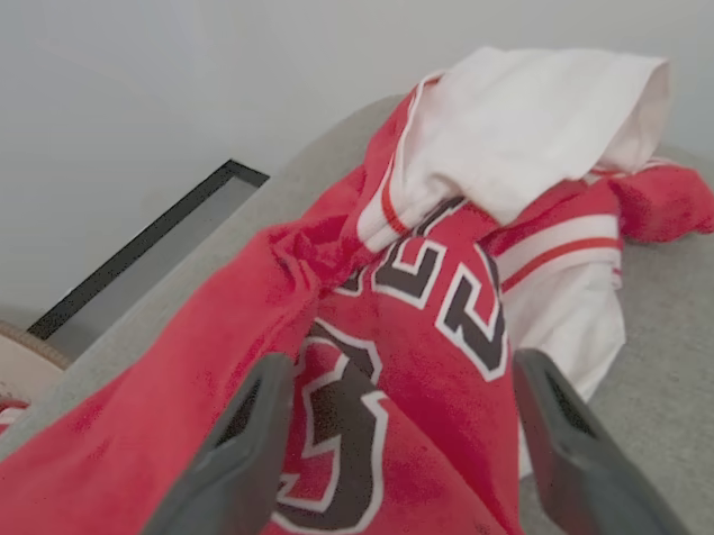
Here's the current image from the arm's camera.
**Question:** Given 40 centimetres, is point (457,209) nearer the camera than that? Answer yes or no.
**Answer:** yes

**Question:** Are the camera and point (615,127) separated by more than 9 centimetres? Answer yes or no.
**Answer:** yes

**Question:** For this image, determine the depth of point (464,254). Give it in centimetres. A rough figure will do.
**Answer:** 17 centimetres

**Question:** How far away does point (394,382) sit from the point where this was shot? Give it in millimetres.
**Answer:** 154 millimetres

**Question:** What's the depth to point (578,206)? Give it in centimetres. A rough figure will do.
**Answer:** 19 centimetres

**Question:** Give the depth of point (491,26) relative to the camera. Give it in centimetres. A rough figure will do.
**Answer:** 40 centimetres

